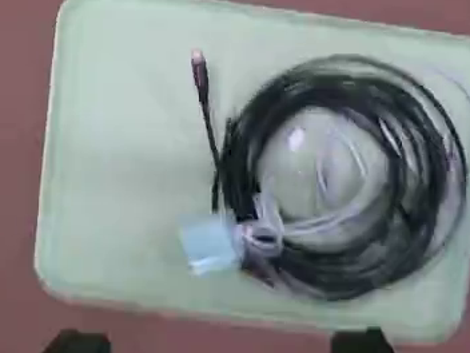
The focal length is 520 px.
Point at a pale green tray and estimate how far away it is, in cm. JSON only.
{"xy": [126, 171], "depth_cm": 44.7}
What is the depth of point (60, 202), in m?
0.449
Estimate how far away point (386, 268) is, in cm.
44.5
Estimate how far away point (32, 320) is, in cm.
46.0
